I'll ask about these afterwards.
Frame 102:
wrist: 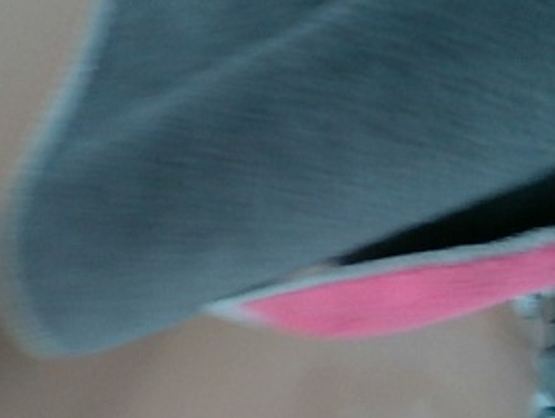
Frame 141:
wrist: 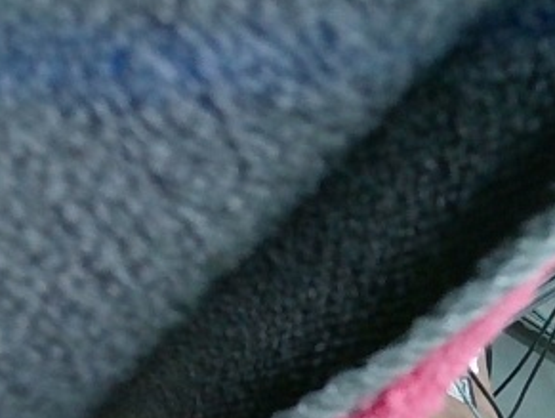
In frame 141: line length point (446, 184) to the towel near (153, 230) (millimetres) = 28
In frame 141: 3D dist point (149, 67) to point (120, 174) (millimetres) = 10
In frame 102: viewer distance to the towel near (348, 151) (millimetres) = 190
